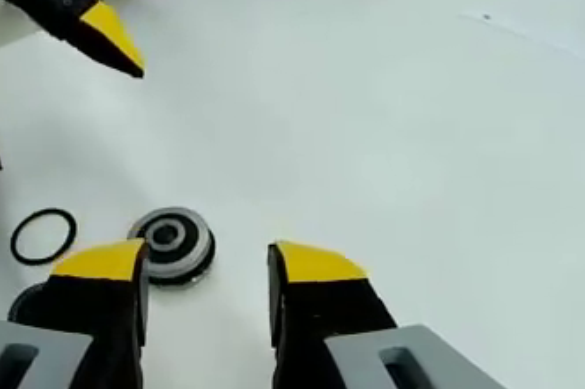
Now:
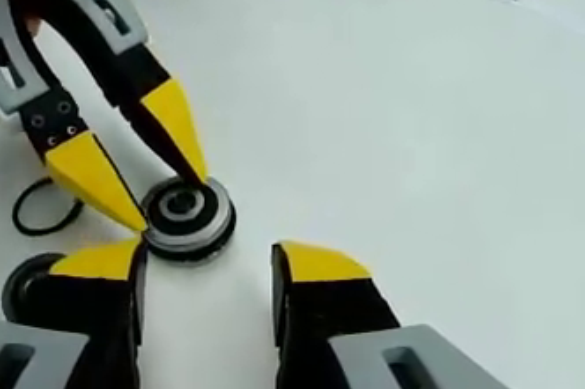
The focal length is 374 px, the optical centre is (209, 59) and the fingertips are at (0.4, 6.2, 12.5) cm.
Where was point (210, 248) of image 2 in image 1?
[193, 272]
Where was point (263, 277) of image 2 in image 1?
[244, 298]
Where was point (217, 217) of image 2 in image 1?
[198, 246]
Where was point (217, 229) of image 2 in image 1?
[198, 256]
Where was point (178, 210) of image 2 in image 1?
[163, 241]
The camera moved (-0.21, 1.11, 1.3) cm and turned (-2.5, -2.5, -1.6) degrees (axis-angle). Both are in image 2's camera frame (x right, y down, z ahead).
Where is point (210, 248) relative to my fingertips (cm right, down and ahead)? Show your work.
Same point in image 1: (193, 272)
Lens distortion: too large to triangulate
Estimated depth ≈ 13.6 cm
Right of the camera ≈ 0.1 cm
Down from the camera ≈ 7.6 cm
Offset = (right, down, depth) - fingertips = (0.1, 7.6, 13.6) - (0.4, 6.2, 12.5) = (-0.3, 1.4, 1.1) cm
Between the fingers? maybe
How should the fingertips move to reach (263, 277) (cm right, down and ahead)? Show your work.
Same point in image 1: (244, 298)
Lens distortion: significant, but it mostly cancels in the depth
With the camera's turn undone = (244, 298) rotated by (2.5, 2.5, 1.6) degrees = (253, 278)
Shift in x = 253 - 263 = -10 px
Pixels from centre = 253 - 209 = 44 px
Depth = (focal length * move right - pixels from centre * move ahead) / shift = (374 * (-0.21) - 44 * 1.3) / (-10) = (-78.54 - 57.2) / (-10) = -135.74 / (-10) = 13.6 cm
Right of the camera ≈ 2.3 cm
Down from the camera ≈ 9.1 cm
Offset = (right, down, depth) - fingertips = (2.3, 9.1, 13.6) - (0.4, 6.2, 12.5) = (1.9, 2.9, 1.1) cm
Between the fingers? no
